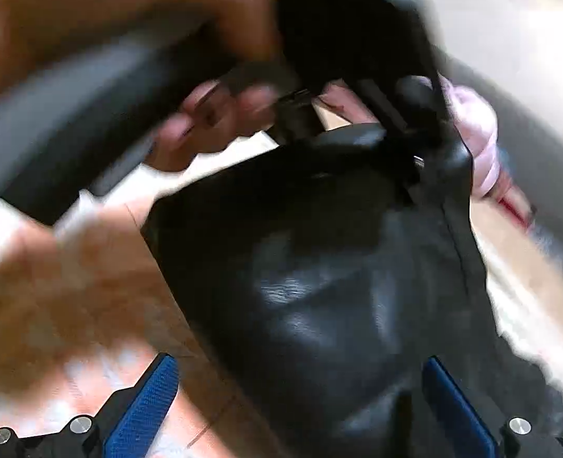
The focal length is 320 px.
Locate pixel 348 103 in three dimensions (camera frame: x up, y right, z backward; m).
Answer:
(0.393, 0.199, -0.929)

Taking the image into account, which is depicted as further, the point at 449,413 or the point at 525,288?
the point at 525,288

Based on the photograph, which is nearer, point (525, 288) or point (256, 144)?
point (256, 144)

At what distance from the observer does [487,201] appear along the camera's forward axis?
121.3 centimetres

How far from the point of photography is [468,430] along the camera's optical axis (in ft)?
0.201

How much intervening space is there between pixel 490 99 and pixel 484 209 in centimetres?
117.4

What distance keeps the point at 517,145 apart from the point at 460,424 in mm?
2063

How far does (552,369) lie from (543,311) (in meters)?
0.180

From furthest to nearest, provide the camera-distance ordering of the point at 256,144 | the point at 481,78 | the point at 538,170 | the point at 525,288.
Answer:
1. the point at 481,78
2. the point at 538,170
3. the point at 525,288
4. the point at 256,144

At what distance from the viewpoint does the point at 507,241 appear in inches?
29.28

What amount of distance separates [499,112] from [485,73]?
1.225 ft

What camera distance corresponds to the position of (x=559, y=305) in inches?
22.92

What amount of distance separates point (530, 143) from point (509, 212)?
59.0cm

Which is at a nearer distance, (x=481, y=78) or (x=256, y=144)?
(x=256, y=144)

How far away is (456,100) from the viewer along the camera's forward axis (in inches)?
32.63

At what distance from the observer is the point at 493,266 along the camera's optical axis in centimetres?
41.3

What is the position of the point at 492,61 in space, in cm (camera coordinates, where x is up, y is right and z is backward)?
(122.5, 140.7, -164.0)

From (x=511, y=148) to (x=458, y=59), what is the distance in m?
0.787

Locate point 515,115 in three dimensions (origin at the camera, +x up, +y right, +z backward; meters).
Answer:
(0.762, 1.418, -1.507)

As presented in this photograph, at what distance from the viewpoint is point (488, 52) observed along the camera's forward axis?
5.397 ft

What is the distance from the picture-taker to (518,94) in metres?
1.567

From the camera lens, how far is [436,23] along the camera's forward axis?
1841mm

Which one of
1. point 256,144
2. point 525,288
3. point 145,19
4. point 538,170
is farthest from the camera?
point 538,170
